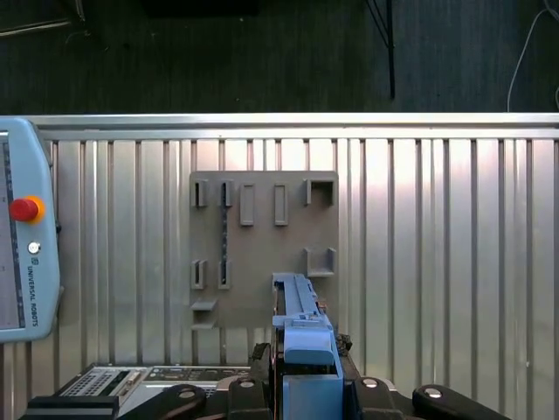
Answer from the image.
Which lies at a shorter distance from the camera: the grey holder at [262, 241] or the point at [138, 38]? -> The grey holder at [262, 241] is closer.
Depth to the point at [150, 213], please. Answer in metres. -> About 0.485 metres from the camera.
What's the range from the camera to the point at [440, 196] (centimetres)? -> Maybe 48.7 centimetres.
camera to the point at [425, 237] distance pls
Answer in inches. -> Roughly 19.2 inches.
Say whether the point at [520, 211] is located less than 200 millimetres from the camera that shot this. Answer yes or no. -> no
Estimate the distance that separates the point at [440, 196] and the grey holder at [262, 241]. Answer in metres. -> Looks like 0.259 metres.
